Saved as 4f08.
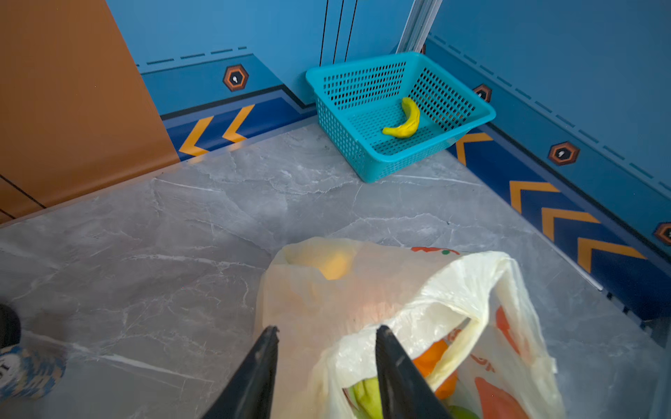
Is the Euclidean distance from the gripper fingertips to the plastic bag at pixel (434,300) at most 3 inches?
Nope.
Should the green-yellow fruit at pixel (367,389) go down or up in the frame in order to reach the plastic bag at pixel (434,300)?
up
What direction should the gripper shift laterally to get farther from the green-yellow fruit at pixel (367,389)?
left
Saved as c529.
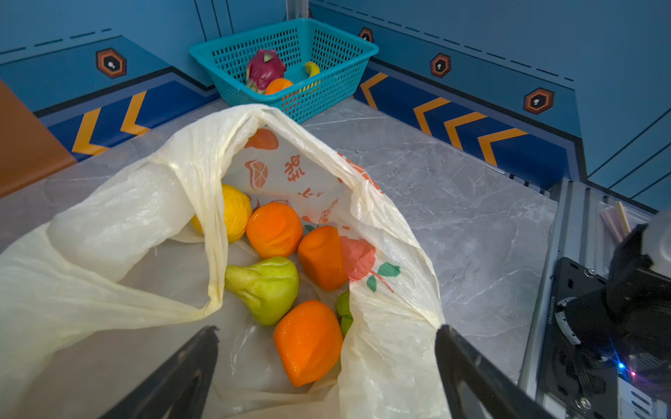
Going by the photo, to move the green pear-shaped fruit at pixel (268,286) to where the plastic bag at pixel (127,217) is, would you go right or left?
left
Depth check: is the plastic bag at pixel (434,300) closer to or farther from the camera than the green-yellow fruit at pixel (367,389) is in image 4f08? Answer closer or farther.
closer
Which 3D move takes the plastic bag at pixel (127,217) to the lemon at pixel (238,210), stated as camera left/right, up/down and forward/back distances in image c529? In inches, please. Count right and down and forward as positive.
(0.6, 0.0, 6.1)
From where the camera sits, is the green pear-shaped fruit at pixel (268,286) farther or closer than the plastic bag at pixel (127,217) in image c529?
farther
